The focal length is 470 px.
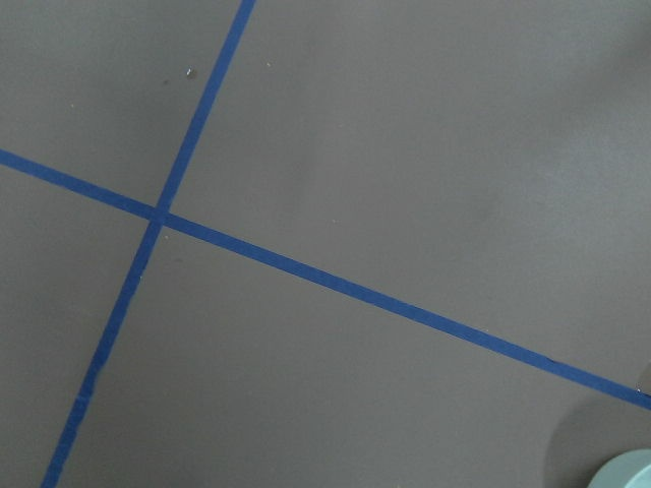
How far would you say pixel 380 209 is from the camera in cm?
34.9

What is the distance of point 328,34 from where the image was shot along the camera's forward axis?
36.0 cm

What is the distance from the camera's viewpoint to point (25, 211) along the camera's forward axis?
0.340 metres

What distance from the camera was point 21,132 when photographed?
34.5cm

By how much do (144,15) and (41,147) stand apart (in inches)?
4.94

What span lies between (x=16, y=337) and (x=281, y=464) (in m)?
0.206

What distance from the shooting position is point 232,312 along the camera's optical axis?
338 millimetres

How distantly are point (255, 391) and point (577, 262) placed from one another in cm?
25.3

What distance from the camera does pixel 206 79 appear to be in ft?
1.161

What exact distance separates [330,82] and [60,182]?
0.211 meters

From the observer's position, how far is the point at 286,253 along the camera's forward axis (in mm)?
344

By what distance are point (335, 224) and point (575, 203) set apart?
18.1cm

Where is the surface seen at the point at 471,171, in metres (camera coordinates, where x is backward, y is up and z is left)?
(-0.354, 0.056, -0.109)

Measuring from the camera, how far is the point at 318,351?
33.8cm

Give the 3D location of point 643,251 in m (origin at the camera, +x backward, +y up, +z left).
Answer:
(-0.353, -0.004, -0.238)

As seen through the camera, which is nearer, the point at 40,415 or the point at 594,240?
the point at 40,415

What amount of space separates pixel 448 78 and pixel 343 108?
84 mm

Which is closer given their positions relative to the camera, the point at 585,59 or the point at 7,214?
the point at 7,214

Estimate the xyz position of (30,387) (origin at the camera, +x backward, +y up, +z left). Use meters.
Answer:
(-0.328, -0.099, 0.207)

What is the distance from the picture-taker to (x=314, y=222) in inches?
13.65
